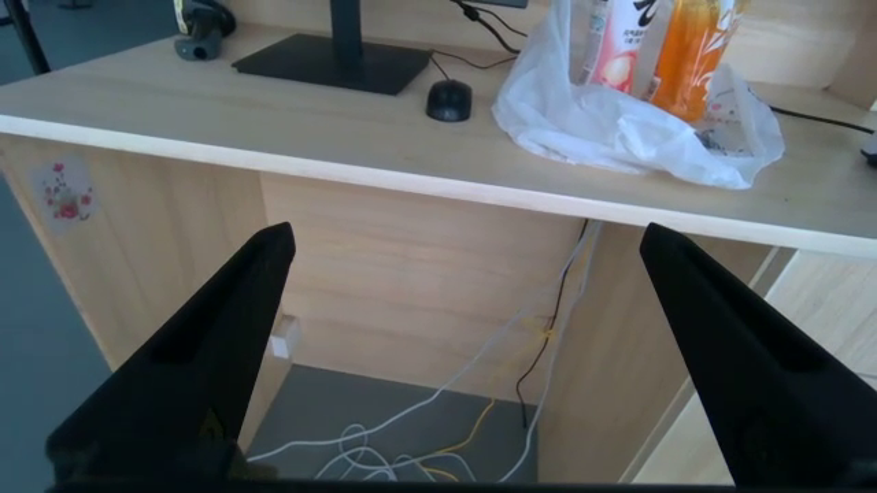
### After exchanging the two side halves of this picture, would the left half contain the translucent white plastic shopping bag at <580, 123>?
Yes

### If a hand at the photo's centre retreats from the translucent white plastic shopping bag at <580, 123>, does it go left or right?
Left

